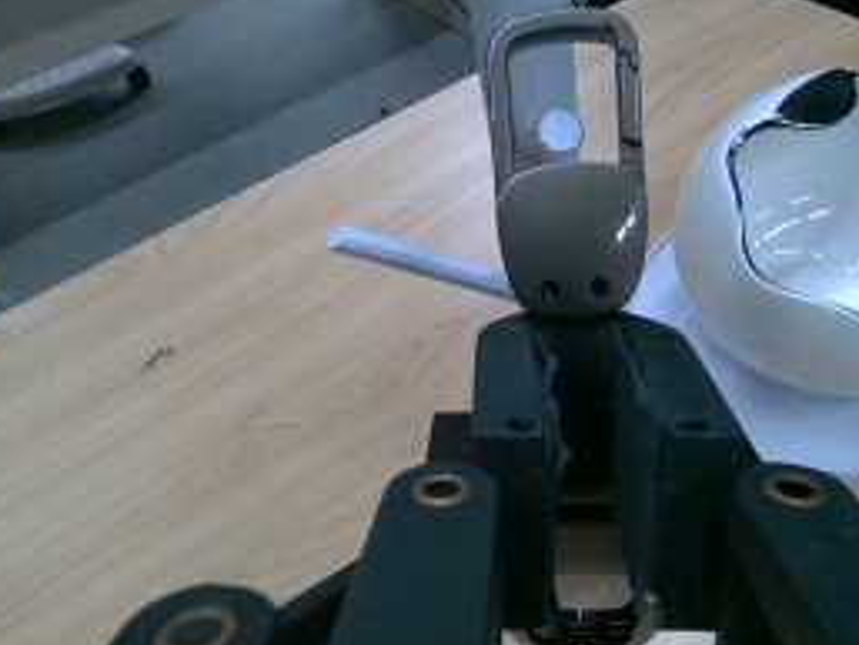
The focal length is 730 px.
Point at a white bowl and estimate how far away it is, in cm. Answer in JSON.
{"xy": [853, 222], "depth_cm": 33.4}
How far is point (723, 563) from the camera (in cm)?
7.9
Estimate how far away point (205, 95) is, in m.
1.724
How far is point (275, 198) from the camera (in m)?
0.459
